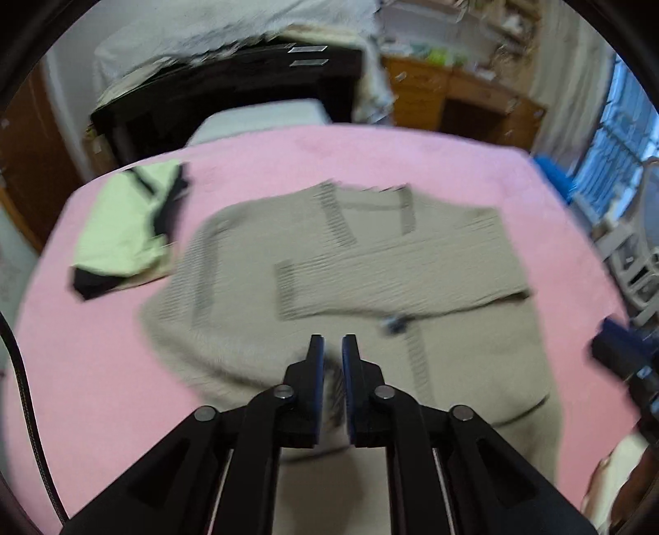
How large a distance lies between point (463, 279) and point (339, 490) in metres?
0.34

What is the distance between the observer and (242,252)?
1.250 ft

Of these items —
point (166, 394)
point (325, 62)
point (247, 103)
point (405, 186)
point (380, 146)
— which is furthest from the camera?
point (247, 103)

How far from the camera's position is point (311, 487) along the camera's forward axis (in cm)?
21.1

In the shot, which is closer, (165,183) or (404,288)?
(404,288)

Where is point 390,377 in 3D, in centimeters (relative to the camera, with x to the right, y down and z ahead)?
(7.4, 11.7, 28.2)

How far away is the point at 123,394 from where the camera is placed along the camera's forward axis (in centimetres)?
25.8

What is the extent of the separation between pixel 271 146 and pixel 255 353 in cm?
50.8

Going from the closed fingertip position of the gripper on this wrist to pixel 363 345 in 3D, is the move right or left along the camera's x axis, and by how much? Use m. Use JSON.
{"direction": "right", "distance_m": 0.043}

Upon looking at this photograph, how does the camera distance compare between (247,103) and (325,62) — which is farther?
(247,103)

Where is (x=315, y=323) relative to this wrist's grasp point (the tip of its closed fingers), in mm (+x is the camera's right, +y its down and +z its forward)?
(-17, 21, 192)

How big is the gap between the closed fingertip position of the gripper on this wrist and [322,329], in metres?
0.19

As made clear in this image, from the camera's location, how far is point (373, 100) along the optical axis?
1.00 meters

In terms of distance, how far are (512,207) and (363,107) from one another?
0.93m

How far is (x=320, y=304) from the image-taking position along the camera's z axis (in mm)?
335

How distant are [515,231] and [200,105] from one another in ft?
5.05

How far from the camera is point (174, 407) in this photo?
0.26 metres

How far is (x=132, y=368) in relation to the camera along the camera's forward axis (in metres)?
0.28

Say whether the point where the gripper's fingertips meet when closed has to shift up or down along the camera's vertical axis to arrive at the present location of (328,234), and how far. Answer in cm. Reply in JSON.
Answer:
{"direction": "up", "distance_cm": 10.7}

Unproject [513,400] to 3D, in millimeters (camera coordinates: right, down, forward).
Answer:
(257, 167, 255)

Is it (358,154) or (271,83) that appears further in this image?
(271,83)

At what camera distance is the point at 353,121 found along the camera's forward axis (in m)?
1.14

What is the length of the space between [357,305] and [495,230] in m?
0.33

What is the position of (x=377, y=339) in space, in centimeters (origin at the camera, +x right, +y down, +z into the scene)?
(6.2, 7.4, 30.9)

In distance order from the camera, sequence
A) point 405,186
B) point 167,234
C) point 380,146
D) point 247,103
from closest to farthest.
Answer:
point 167,234 < point 405,186 < point 380,146 < point 247,103

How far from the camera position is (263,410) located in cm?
6.7

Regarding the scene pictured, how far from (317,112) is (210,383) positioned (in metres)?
1.08
